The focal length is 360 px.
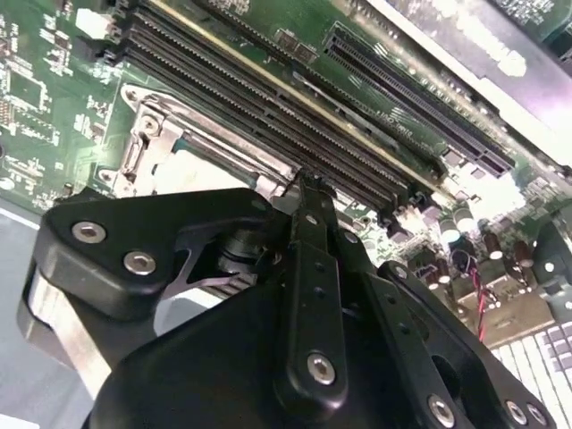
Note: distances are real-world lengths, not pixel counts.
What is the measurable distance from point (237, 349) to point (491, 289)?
16.4 centimetres

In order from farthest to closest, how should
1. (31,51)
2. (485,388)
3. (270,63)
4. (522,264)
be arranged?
(522,264), (31,51), (270,63), (485,388)

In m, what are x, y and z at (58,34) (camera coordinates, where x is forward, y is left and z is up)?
(0.142, 0.092, 0.072)

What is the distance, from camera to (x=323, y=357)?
65 millimetres

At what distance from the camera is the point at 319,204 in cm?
14.1

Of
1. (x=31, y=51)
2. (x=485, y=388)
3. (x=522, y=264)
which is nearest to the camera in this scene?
(x=485, y=388)

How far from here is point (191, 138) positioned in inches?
6.31

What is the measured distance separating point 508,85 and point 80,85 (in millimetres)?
164

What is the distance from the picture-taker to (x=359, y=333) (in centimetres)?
8.5

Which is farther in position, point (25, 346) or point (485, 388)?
point (25, 346)

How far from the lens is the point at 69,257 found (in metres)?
0.065

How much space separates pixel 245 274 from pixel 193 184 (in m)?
0.079

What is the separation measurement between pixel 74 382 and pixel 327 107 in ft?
0.612

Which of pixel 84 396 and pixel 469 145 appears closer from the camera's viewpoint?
pixel 469 145

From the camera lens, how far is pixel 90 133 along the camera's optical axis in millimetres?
173

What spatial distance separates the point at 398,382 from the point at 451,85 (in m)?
0.058

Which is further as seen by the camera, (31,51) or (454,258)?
(454,258)

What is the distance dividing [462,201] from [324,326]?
124mm

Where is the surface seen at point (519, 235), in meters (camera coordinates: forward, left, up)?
(0.174, -0.116, -0.011)

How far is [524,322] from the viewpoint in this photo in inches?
6.72

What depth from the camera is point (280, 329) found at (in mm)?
72

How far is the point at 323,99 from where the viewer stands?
0.454ft

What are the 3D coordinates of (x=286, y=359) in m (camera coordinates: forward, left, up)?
(0.062, 0.000, -0.026)
